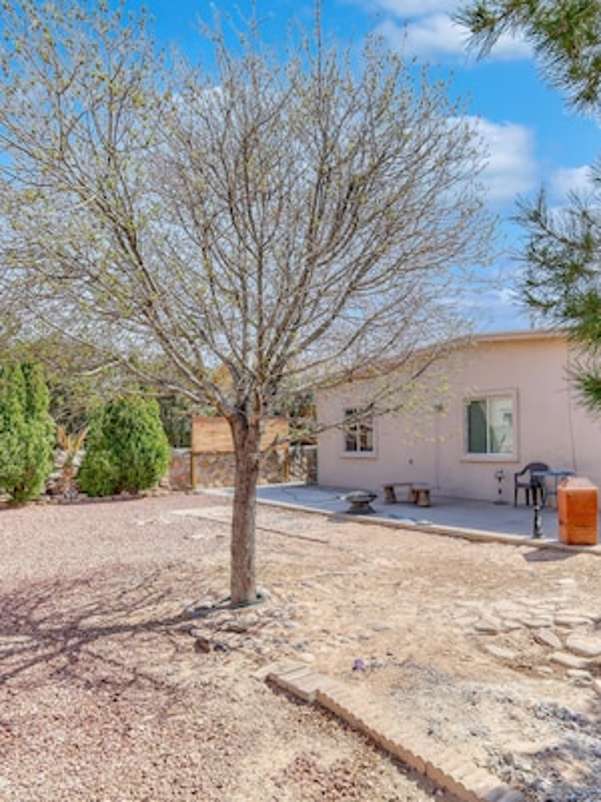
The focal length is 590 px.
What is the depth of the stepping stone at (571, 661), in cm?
449.2
